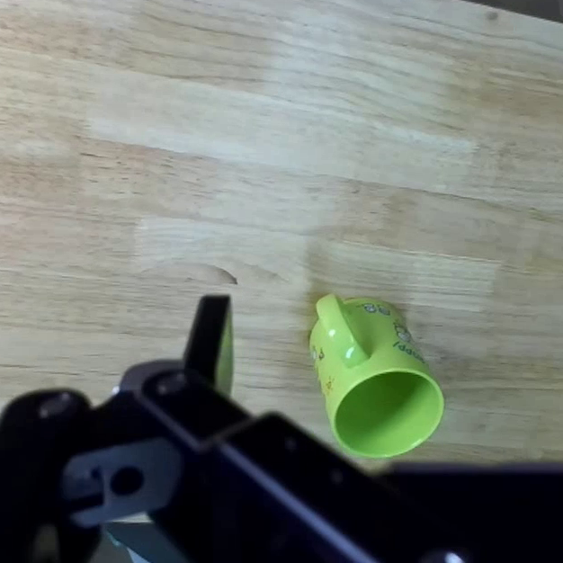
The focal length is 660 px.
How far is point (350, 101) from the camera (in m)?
0.466
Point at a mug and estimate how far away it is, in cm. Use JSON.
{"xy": [371, 346], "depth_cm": 48.5}
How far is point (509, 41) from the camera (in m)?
0.464
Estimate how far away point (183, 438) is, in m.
0.101
